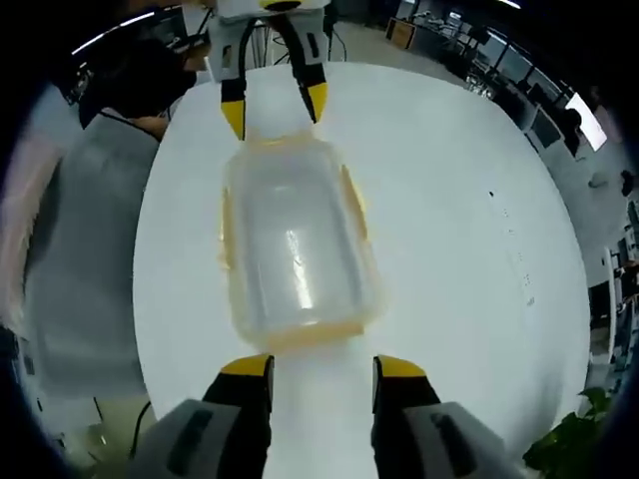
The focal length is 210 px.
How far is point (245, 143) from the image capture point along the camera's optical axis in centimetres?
27.2

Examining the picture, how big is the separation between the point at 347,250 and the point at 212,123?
33.6 cm

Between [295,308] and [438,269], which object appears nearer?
[295,308]

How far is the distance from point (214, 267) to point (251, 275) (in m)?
0.05

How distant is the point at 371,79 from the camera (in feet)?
1.20

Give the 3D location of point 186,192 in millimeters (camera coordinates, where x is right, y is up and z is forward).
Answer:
(-189, 90, 243)

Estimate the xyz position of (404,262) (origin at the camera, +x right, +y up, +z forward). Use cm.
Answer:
(9.6, -0.8, 22.6)

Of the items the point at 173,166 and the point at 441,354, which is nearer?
the point at 441,354

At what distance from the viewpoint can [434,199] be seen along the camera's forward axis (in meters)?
0.26

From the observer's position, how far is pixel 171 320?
0.19m

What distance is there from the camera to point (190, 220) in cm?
23.0

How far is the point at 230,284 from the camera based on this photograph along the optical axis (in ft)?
0.69

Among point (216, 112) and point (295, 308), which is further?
point (216, 112)

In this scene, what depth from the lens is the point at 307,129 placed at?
0.28 metres

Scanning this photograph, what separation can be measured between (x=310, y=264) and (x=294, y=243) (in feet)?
0.10

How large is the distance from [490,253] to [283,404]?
33.7 cm

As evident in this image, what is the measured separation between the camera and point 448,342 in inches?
7.86
